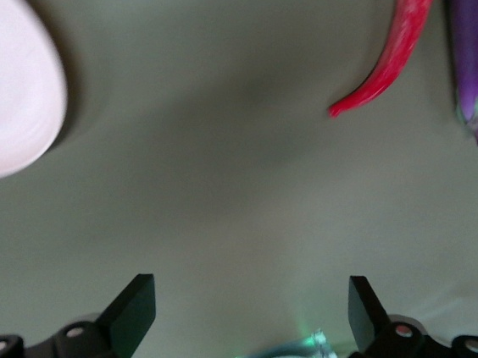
Camera distance of the pink plate at [32, 80]? Answer in cm. Tell me briefly. Answer: Its depth is about 26.4 cm.
Horizontal and vertical move so the jaws point at the pink plate at [32, 80]? Answer in cm. Tell me briefly. Answer: 18.6 cm to the left and 11.6 cm up, roughly.
